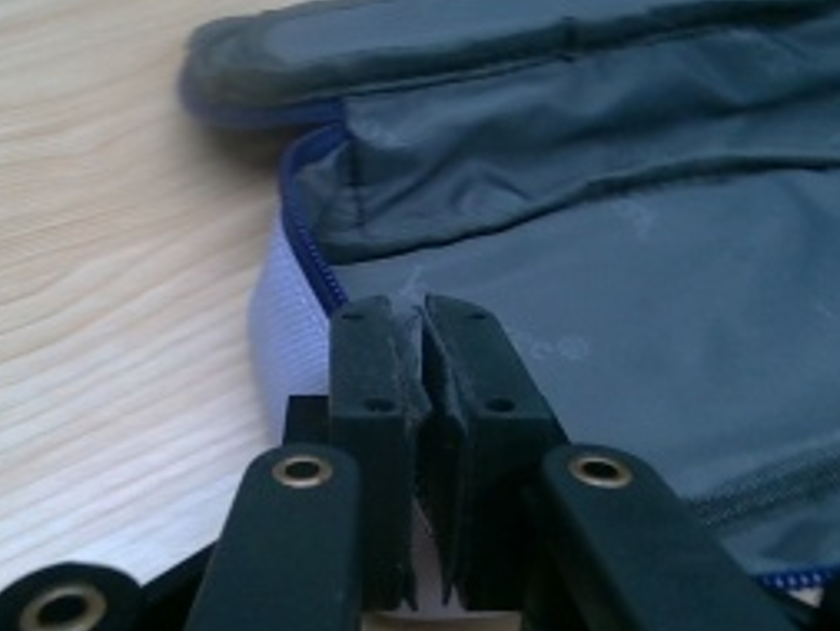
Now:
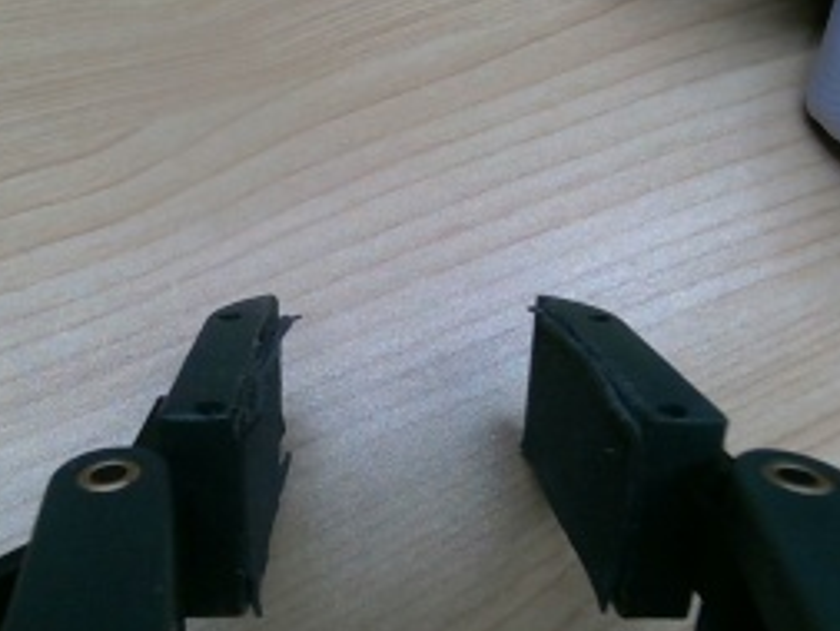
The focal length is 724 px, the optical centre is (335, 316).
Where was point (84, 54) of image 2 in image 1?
[30, 217]
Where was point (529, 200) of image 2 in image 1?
hidden
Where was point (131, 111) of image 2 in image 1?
[65, 258]
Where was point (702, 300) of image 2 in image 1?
hidden
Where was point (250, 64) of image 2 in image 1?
[156, 216]
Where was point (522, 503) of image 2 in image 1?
hidden
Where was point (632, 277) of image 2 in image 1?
hidden
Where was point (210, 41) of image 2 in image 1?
[126, 200]
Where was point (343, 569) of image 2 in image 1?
hidden
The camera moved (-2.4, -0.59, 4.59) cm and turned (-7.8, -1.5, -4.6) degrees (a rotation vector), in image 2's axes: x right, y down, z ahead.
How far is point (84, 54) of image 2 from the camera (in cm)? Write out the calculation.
Match in image 1: (30, 217)
Lens distortion: small
Without the rotation = (30, 217) rotated by (7.8, 1.5, 4.6) degrees = (56, 92)
Shift in y = 92 - 54 = 38 px
Pixels from centre = 92 - 316 = -224 px
Depth = (focal length * move down - pixels from centre * move ahead) / shift = (724 * (-0.59) - (-224) * 4.59) / 38 = (-427.16 - (-1028.16)) / 38 = 601 / 38 = 15.8 cm
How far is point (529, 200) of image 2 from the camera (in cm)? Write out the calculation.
Match in image 1: hidden, so can't triangulate
Estimated depth: about 13.5 cm
